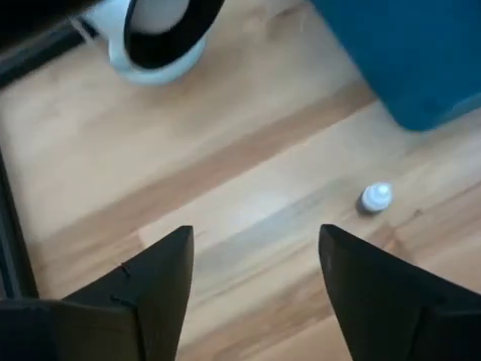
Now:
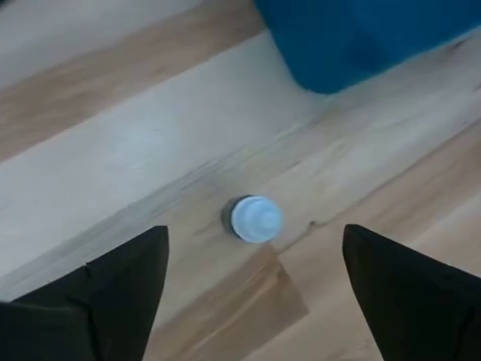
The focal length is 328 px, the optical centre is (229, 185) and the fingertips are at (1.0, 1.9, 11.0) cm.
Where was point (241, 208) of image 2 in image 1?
[368, 190]
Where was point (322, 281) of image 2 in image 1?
[428, 247]
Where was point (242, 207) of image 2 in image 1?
[368, 189]
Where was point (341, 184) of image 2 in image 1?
[437, 186]
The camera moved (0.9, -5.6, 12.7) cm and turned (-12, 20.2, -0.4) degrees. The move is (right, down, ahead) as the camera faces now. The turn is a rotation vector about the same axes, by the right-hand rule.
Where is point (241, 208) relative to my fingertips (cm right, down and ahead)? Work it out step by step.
Same point in image 1: (368, 190)
Lens distortion: small
With the camera's turn undone = (368, 190) rotated by (12, -20.2, 0.4) degrees = (246, 123)
Disparity in y = 123 − 208 = -85 px
Pixels from centre = 123 − 185 = -62 px
Depth = (focal length × move down − pixels from centre × move ahead) ÷ disparity = (328 × (-5.6) − (-62) × 12.7) ÷ (-85) = (-1836.8 − (-787.4)) ÷ (-85) = -1049.4 ÷ (-85) = 12.3 cm
Right of the camera = (x − centre x) × depth ÷ focal length = (241 − 229) × 12.3 ÷ 328 = 0.5 cm
Down from the camera = (y − centre y) × depth ÷ focal length = (208 − 185) × 12.3 ÷ 328 = 0.9 cm
From the fingertips = (right, down, depth) − fingertips = (0.5, 0.9, 12.3) − (1.0, 1.9, 11.0) = (-0.5, -1.0, 1.3) cm
If I closed now, would that point be between the fingertips? no
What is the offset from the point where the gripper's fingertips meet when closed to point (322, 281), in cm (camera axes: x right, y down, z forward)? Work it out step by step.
Same point in image 1: (428, 247)
Lens distortion: small
With the camera's turn undone = (428, 247) rotated by (12, -20.2, 0.4) degrees = (291, 174)
Disparity in y = 174 − 281 = -107 px
Pixels from centre = 174 − 185 = -11 px
Depth = (focal length × move down − pixels from centre × move ahead) ÷ disparity = (328 × (-5.6) − (-11) × 12.7) ÷ (-107) = (-1836.8 − (-139.7)) ÷ (-107) = -1697.1 ÷ (-107) = 15.9 cm
Right of the camera = (x − centre x) × depth ÷ focal length = (322 − 229) × 15.9 ÷ 328 = 4.5 cm
Down from the camera = (y − centre y) × depth ÷ focal length = (281 − 185) × 15.9 ÷ 328 = 4.7 cm
From the fingertips = (right, down, depth) − fingertips = (4.5, 4.7, 15.9) − (1.0, 1.9, 11.0) = (3.5, 2.8, 4.9) cm
If I closed now, would that point be between the fingertips? no
